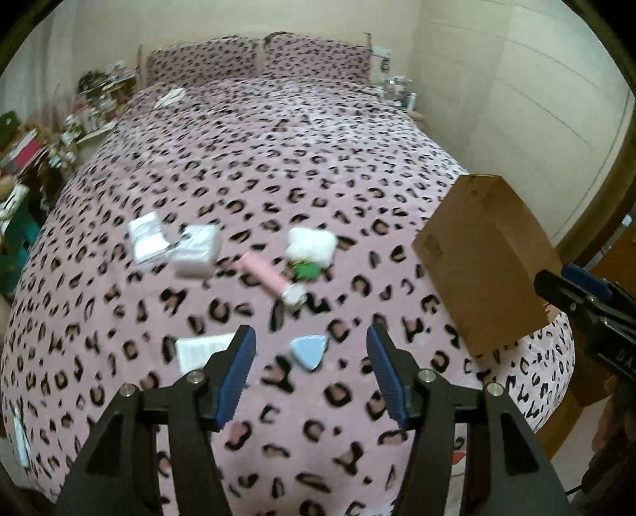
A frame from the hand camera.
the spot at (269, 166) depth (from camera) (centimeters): 51.2
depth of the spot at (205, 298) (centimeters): 31.8
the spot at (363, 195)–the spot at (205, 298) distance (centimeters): 35.7
